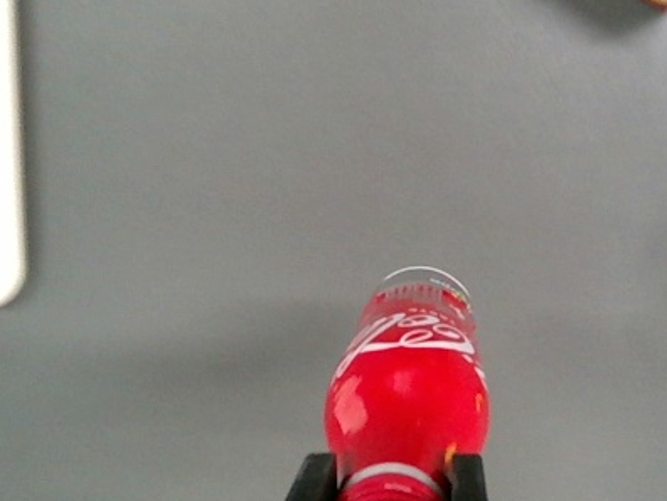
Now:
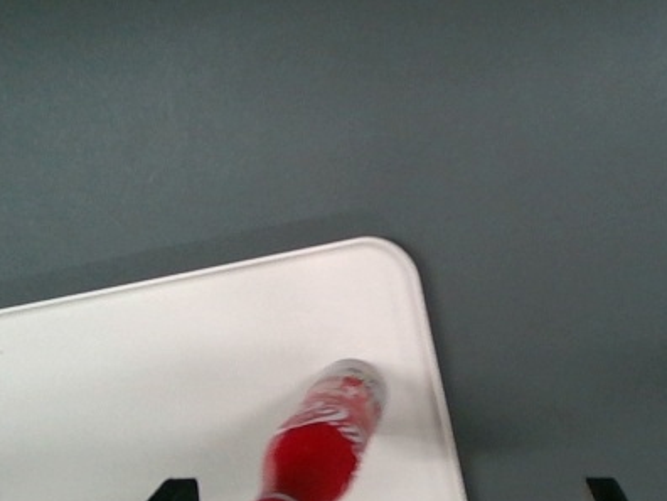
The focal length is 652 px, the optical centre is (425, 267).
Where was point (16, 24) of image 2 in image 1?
out of view
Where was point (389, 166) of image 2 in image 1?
out of view
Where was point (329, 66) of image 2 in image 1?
out of view
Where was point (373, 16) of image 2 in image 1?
out of view
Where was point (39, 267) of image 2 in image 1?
out of view
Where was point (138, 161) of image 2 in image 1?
out of view
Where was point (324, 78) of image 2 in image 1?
out of view
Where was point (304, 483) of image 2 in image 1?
out of view
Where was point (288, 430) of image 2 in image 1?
out of view
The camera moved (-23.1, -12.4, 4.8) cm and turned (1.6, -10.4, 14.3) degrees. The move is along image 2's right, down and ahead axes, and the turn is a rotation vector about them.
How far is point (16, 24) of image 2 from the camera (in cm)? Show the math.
Match in image 1: out of view, so can't triangulate
Estimated depth ≈ 43.4 cm
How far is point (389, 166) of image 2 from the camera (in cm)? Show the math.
Match in image 1: out of view, so can't triangulate
Estimated depth ≈ 43.3 cm
